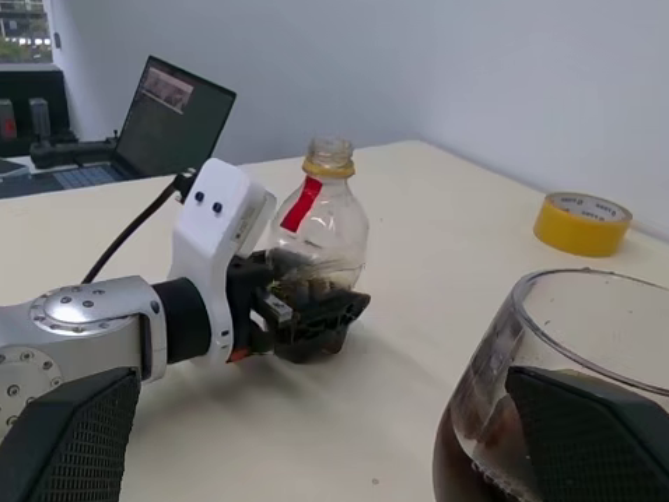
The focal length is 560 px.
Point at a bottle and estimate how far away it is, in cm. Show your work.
Pixel: (317, 255)
Edges: (310, 303), (329, 139)
Apparent span = √((329 − 310)² + (303 − 139)²) = 165 px
Actual span ≈ 10.7 cm
Distance from the camera = focal length × actual span / apparent span = 560 × 10.7 / 165 = 36.3 cm
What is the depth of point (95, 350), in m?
0.285
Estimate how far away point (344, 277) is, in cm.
38.1
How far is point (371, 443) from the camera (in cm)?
35.8
